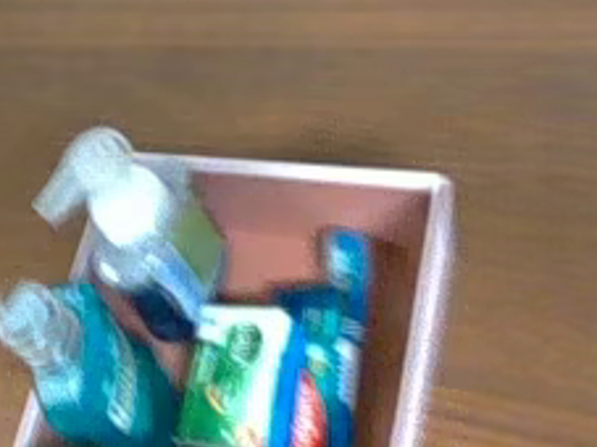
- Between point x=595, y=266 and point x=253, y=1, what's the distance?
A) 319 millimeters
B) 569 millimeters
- A
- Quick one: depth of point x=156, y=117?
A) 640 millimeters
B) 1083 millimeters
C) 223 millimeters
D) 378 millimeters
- A
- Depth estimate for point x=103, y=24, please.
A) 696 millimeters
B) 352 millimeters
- A
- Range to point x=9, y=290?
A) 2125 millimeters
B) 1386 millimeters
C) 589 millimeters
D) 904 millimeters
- C
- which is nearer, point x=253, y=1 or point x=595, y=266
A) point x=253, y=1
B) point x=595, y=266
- B
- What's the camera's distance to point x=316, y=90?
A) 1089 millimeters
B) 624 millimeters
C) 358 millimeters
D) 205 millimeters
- B
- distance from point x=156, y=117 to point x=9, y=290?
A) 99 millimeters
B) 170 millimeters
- B
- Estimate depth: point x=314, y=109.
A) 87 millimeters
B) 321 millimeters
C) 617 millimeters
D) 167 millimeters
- C
